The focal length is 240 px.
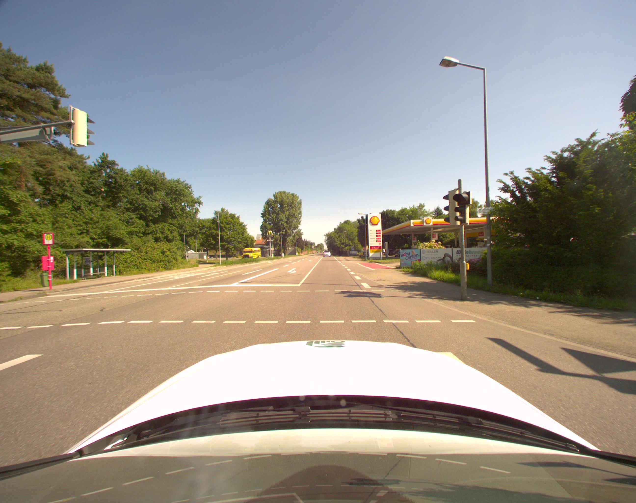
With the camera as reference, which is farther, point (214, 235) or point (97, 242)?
point (214, 235)

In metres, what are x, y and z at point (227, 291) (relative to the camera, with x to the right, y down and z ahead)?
(-3.70, 1.59, 9.26)

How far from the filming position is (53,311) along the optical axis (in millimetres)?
7124

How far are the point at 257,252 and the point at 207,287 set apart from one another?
5088 centimetres

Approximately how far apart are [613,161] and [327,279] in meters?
10.6

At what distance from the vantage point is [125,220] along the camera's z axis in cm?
2666

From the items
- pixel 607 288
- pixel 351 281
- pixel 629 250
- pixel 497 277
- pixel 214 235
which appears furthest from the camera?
pixel 214 235

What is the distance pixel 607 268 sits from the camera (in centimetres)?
691

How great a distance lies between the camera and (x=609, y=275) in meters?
6.71

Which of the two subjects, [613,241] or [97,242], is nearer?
[613,241]

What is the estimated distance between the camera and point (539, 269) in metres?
8.16

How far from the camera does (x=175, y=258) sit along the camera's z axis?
2760 cm

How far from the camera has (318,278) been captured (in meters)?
13.2

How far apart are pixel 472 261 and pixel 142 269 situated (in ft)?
93.2

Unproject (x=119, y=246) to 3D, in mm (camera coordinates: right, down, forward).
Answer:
(-20666, -360, 24189)

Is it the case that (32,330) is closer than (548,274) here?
Yes

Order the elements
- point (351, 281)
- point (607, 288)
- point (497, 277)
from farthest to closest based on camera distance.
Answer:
point (351, 281) → point (497, 277) → point (607, 288)

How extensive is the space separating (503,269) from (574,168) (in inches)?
150

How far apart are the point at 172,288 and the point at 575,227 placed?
605 inches

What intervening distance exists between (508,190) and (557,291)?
3847 mm

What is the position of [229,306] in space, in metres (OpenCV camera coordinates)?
(-2.63, 1.57, 6.69)

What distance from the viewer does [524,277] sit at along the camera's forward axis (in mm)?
8472

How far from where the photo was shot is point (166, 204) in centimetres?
3276
